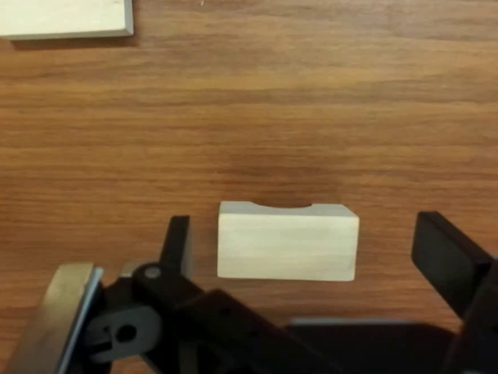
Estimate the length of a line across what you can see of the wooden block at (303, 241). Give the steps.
Physical size: about 5.9 cm
Opposite edges: (217, 239), (357, 243)
Size in the image = sqrt((357 - 217)^2 + (243 - 239)^2) = 140 px
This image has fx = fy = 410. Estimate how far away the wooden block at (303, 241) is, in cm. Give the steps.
Distance = focal length * physical size / size in the image = 410 * 5.9 / 140 = 17.3 cm
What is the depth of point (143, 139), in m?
0.207
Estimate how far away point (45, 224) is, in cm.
21.6
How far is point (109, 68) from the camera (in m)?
0.201
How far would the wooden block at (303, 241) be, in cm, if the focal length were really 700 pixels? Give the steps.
Distance = focal length * physical size / size in the image = 700 * 5.9 / 140 = 29.5 cm
